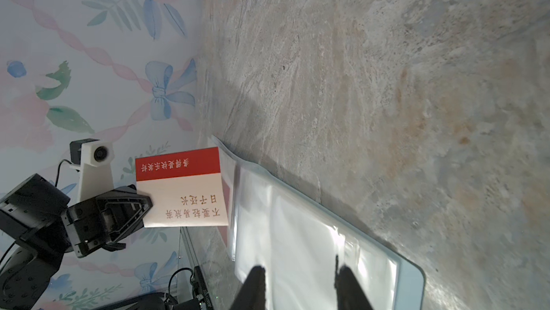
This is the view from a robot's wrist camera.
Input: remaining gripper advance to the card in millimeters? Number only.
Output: 217
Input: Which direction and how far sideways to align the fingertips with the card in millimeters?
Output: left: 163
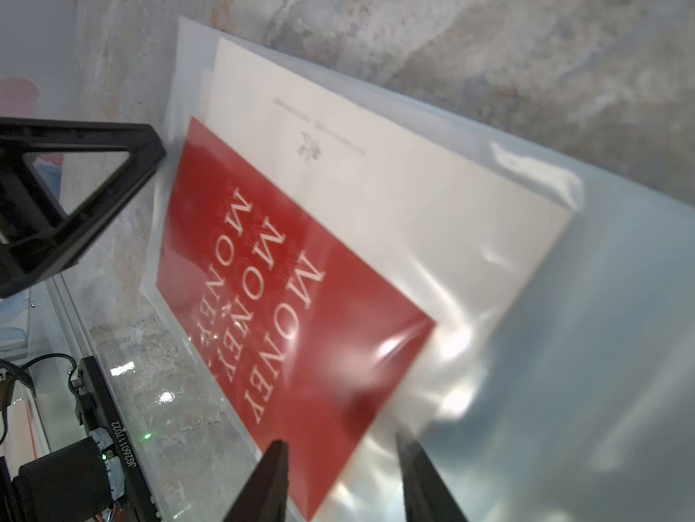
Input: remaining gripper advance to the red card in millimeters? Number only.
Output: 32
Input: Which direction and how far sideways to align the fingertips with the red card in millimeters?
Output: left: 16
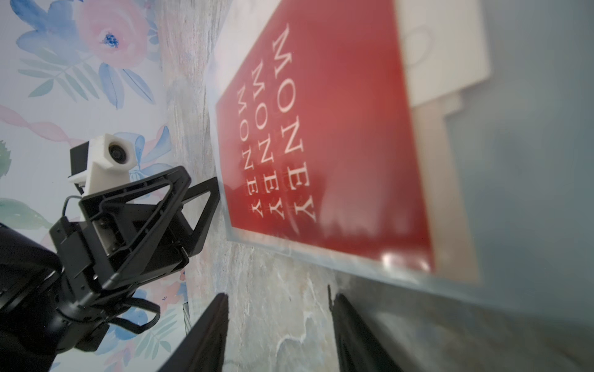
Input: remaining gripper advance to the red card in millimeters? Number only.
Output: 12
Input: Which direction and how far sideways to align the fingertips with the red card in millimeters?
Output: right: 13
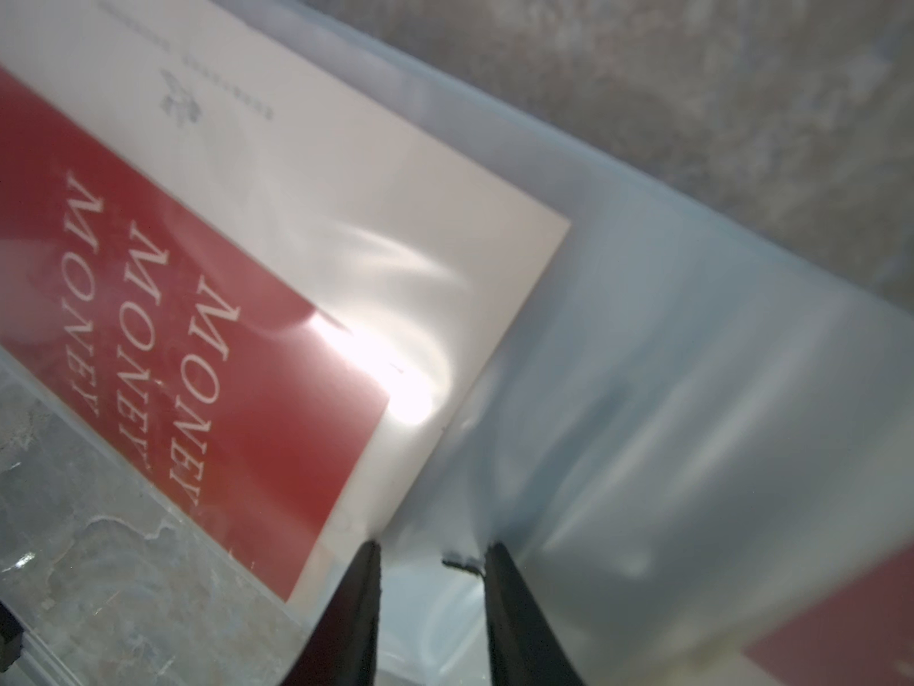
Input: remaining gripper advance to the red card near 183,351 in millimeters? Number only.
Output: 30
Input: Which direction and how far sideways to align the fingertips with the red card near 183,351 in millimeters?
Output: left: 71
